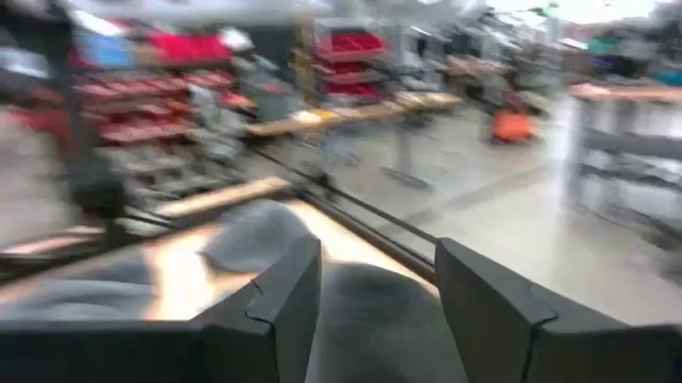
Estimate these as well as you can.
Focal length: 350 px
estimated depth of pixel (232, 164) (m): 2.2
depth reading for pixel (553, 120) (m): 4.6
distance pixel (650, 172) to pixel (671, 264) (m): 0.8
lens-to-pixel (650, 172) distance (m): 2.3
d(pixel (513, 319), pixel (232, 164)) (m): 2.3
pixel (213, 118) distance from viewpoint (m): 2.1
